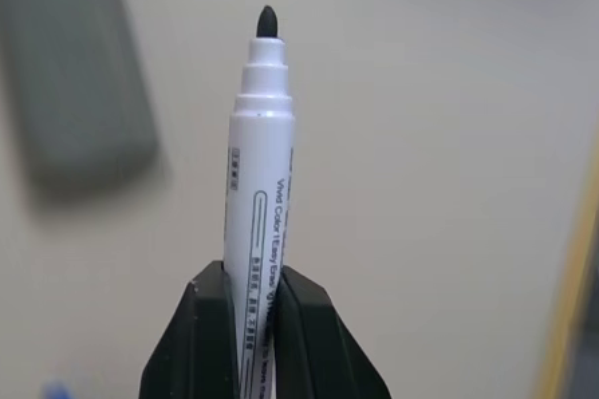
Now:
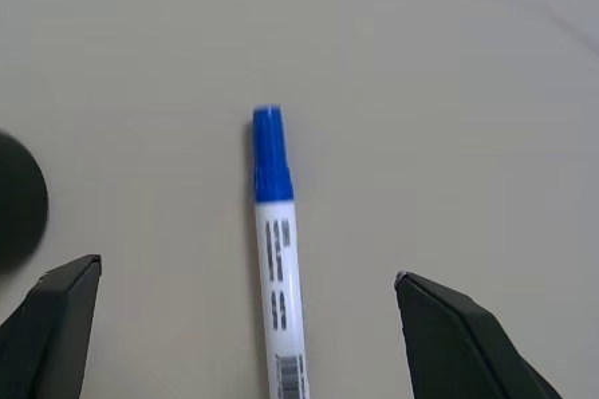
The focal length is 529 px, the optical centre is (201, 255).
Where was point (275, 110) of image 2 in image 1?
[57, 389]
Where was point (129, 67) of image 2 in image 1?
out of view
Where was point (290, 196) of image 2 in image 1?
out of view
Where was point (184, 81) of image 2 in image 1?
out of view
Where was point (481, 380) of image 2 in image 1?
on the gripper
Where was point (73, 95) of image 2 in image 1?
out of view
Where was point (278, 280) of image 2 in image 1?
out of view
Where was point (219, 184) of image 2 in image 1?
out of view
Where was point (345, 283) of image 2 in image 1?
out of view
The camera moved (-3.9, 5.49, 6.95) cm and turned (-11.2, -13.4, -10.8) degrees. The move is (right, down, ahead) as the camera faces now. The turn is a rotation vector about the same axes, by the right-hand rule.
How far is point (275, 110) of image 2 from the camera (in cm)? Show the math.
Match in image 1: (57, 389)
Lens distortion: small
With the camera's turn undone = (57, 389) rotated by (11.2, 13.4, 10.8) degrees = (174, 264)
Disparity in y = 264 - 110 = 154 px
Pixels from centre = 264 - 255 = 9 px
Depth = (focal length * move down - pixels from centre * move ahead) / disparity = (529 * 5.49 - 9 * 6.95) / 154 = (2904.21 - 62.55) / 154 = 2841.66 / 154 = 18.5 cm
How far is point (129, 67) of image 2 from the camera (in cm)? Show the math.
Match in image 1: out of view, so can't triangulate
Depth by eye: about 20.5 cm
